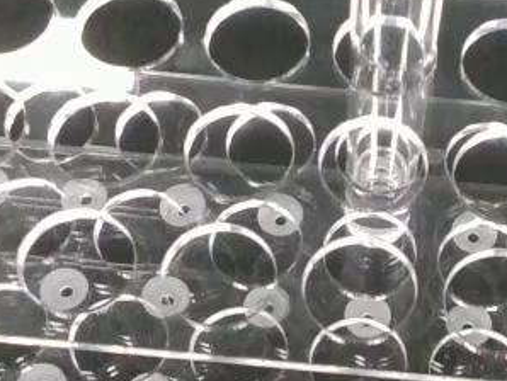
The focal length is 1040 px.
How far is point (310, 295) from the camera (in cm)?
20.7
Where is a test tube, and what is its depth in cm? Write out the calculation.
Pixel: (388, 90)
Endpoints: (353, 66), (432, 75)
Size in the image = sqrt((432 - 353)^2 + (75 - 66)^2) = 80 px
True size ≈ 1.5 cm
Distance from the camera = focal length * true size / size in the image = 1040 * 1.5 / 80 = 19.5 cm
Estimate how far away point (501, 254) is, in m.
0.206
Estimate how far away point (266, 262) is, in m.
0.208
